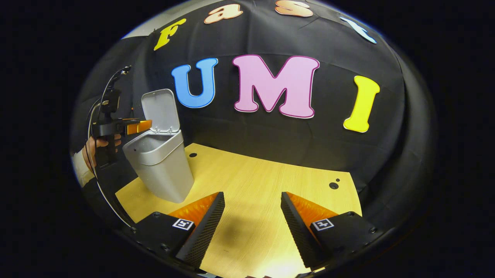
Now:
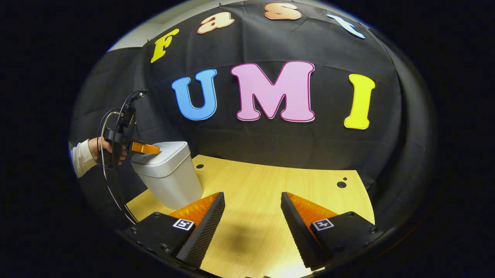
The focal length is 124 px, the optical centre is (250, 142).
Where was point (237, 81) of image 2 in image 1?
[238, 71]
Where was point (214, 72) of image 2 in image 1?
[215, 61]
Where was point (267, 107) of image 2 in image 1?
[266, 99]
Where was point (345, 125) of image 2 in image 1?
[345, 126]
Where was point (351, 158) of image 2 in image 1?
[346, 160]
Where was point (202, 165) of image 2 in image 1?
[196, 154]
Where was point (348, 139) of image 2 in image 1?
[345, 141]
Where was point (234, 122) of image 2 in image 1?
[231, 113]
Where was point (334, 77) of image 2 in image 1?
[339, 77]
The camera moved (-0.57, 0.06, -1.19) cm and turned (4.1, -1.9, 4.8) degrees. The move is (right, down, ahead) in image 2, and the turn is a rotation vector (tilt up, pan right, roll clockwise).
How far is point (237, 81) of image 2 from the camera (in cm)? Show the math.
In image 1: (238, 71)
Lens distortion: too large to triangulate
Estimated depth ~ 48.4 cm
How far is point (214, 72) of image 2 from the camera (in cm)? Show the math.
In image 1: (215, 61)
Lens distortion: too large to triangulate
Estimated depth ~ 48.3 cm
